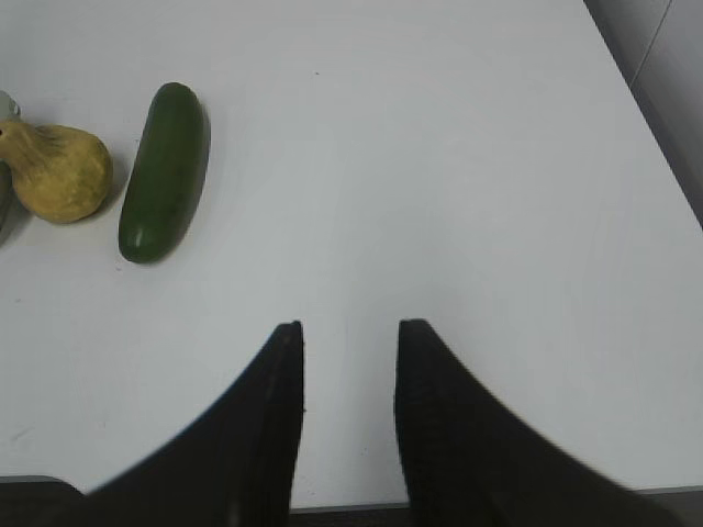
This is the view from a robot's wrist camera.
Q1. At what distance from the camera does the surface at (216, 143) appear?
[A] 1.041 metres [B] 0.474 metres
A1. B

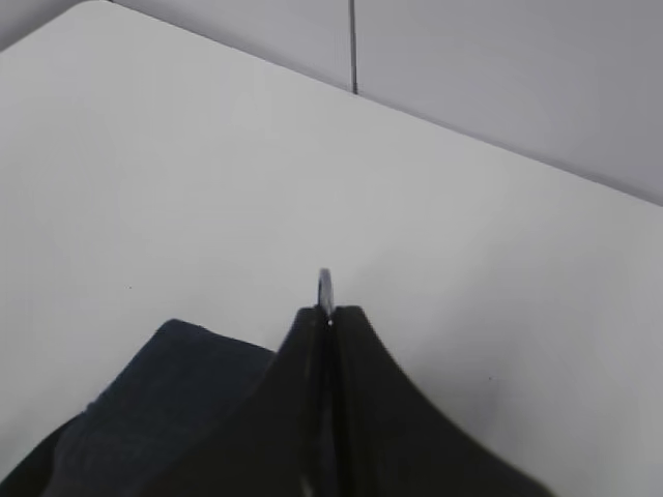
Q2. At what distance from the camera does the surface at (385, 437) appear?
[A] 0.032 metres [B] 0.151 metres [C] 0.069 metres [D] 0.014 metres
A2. C

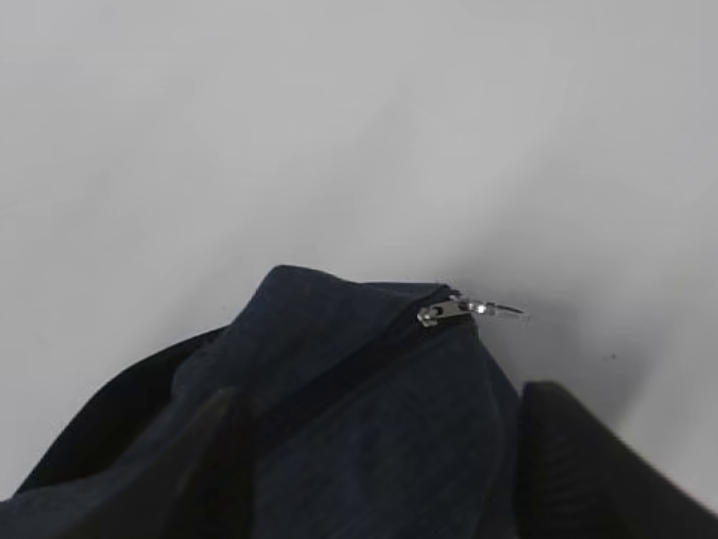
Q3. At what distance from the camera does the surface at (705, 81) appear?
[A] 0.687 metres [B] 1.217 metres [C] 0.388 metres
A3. C

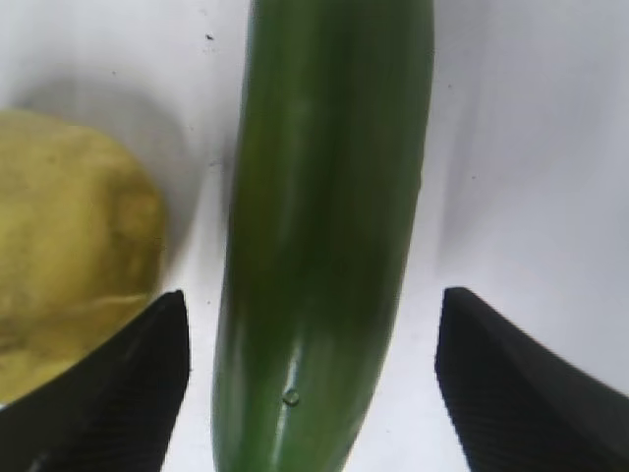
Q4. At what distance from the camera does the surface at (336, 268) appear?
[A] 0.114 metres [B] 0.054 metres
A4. A

